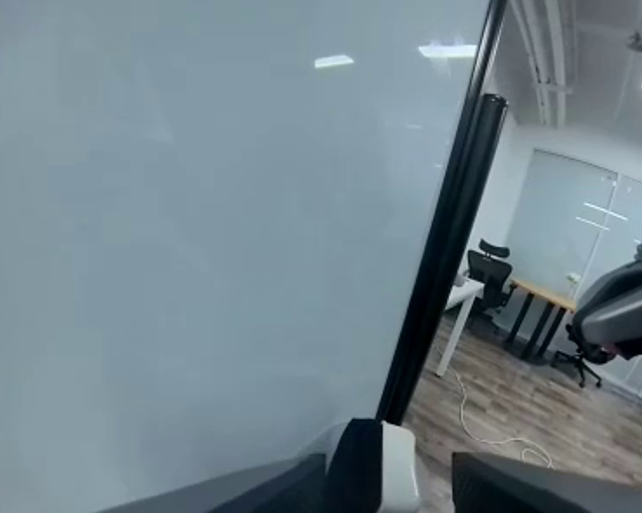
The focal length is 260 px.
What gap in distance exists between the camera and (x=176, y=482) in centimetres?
7.0

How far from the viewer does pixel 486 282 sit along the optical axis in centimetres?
241.3

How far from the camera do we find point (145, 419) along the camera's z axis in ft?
0.202

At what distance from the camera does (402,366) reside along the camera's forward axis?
19.0 cm

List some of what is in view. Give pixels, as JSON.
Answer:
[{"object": "white eraser", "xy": [366, 493]}]

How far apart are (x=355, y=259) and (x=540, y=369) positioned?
2.989 meters

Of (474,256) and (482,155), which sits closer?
(482,155)

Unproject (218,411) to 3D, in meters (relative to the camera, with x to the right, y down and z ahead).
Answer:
(-0.038, 0.050, 0.080)

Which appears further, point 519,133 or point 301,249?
point 519,133

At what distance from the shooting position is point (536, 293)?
6.675ft

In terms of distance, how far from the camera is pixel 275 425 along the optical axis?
4.03 inches

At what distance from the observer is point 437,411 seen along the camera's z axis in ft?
4.329

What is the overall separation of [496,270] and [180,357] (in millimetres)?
2910

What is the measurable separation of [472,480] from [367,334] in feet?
0.303

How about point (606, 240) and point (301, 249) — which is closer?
point (301, 249)

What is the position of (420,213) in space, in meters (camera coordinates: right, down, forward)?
(0.053, -0.025, 0.140)

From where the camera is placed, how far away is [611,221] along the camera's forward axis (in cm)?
191.8

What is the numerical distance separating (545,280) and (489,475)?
338.7 centimetres
